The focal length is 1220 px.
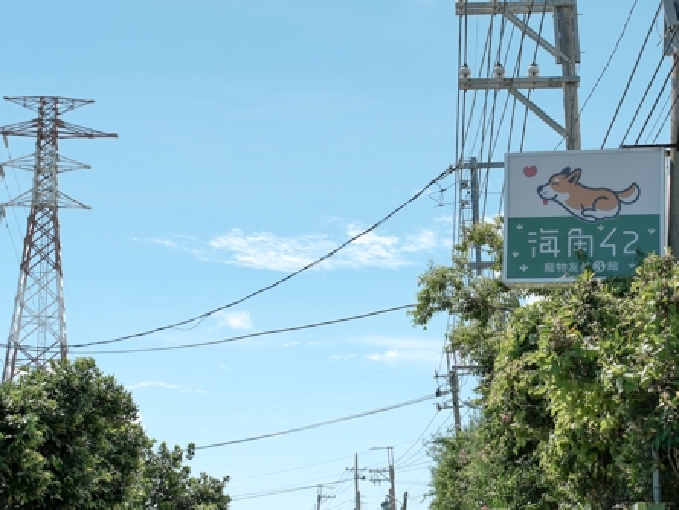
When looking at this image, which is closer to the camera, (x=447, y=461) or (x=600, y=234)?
(x=600, y=234)

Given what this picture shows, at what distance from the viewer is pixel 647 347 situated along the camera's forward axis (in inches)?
279

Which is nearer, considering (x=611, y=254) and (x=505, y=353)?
(x=505, y=353)

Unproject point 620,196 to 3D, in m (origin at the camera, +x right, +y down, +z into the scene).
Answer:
(2.92, -0.61, 12.54)

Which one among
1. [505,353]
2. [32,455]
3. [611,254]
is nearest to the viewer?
[505,353]

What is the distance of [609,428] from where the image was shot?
7.26 metres

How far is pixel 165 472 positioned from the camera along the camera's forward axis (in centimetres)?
4239

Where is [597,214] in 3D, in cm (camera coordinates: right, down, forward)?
(270, -43, 1264)

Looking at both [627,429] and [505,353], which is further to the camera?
[505,353]

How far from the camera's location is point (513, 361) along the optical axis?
10.2m

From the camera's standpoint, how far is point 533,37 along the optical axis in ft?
55.9

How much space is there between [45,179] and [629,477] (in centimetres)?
3237

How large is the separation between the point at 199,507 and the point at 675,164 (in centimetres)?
4046

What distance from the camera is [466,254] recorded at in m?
17.7

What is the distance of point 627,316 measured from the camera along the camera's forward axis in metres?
7.61

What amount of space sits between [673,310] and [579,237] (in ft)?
18.1

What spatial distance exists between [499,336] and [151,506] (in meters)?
29.3

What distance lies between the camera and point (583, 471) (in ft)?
27.9

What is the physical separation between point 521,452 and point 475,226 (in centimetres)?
549

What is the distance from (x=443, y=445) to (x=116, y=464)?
928 cm

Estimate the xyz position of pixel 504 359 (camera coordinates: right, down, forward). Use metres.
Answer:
(1.42, 0.90, 10.45)

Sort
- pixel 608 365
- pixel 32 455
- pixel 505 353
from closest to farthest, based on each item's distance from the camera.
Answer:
pixel 608 365 → pixel 505 353 → pixel 32 455

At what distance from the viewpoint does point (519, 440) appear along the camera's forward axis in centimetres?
1063
